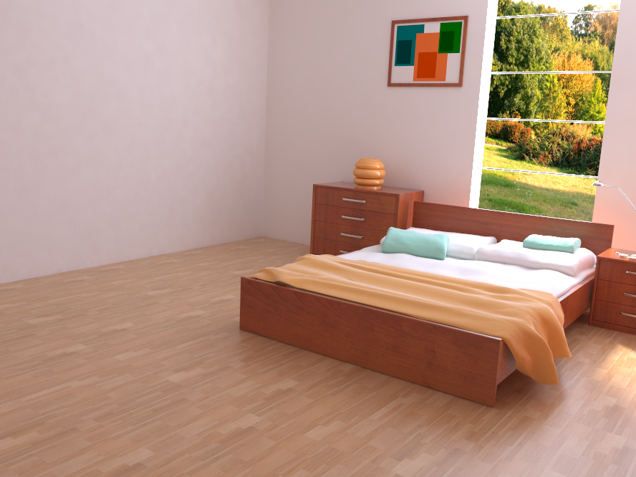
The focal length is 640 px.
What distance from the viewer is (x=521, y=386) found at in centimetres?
290

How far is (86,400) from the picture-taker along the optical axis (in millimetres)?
2515

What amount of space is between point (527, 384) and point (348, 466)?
115 cm

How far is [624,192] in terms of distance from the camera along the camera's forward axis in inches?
170

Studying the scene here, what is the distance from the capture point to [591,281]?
12.6 ft

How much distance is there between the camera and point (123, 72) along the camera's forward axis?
183 inches

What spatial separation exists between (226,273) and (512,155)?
357 cm

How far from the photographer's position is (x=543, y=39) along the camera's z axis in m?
6.42

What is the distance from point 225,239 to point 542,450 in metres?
3.93

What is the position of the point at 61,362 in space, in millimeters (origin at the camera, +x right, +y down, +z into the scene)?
(-1176, 571, 2879)

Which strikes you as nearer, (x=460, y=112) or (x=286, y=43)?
(x=460, y=112)

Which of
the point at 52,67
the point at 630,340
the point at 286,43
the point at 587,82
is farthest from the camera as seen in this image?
the point at 587,82

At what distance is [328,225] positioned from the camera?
17.3ft

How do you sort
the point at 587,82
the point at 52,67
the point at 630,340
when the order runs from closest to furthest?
the point at 630,340 < the point at 52,67 < the point at 587,82

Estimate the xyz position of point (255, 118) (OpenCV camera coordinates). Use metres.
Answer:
(-0.59, -1.12, 5.91)

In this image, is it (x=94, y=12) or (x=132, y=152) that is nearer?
(x=94, y=12)

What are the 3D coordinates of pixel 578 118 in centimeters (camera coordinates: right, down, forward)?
(258, -119, 637)

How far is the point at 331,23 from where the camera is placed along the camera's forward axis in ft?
18.0

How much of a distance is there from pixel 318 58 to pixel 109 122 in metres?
1.96

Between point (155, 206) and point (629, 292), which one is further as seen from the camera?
point (155, 206)

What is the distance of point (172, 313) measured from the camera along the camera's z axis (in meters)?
3.68

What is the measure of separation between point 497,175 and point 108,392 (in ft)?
17.1

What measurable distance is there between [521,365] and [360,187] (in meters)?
2.65
